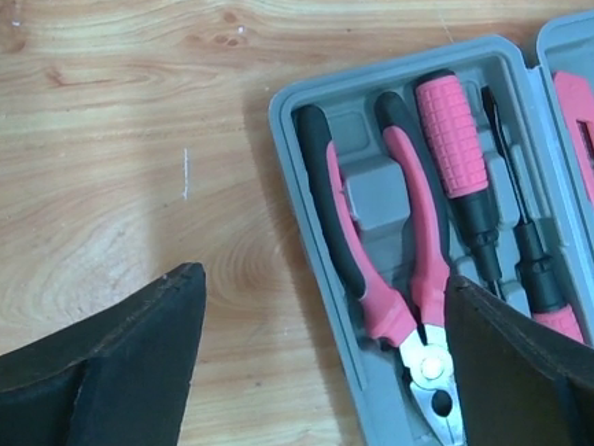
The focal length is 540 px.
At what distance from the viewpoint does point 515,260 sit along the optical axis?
24.9cm

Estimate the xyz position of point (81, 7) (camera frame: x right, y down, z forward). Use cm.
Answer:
(-9.2, -9.2, 23.0)

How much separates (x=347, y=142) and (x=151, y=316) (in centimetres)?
15.3

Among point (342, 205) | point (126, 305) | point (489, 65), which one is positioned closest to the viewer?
point (126, 305)

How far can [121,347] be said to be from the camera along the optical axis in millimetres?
93

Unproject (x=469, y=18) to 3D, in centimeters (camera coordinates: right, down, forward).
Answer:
(8.7, -10.2, 26.2)

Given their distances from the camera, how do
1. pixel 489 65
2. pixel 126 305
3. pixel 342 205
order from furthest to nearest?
pixel 489 65, pixel 342 205, pixel 126 305

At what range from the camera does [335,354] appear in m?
0.246

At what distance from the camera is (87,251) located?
0.229 m

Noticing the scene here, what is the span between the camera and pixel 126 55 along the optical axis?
0.233m

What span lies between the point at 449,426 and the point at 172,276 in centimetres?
15.8

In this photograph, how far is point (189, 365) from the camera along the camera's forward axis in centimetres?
14.0

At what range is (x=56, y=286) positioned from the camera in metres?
0.226

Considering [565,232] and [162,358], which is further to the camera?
[565,232]

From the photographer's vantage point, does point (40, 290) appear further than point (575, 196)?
No

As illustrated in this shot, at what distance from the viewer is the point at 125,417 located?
96 millimetres

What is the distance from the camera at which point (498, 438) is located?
3.97 inches

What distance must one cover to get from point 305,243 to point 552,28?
15.5 centimetres

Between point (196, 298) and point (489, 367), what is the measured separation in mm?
77

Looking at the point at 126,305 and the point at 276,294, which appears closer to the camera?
the point at 126,305

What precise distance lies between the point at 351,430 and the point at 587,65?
0.712 ft

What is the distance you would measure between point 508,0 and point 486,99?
6.1 cm

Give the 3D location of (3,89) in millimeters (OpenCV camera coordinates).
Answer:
(-121, -55, 224)
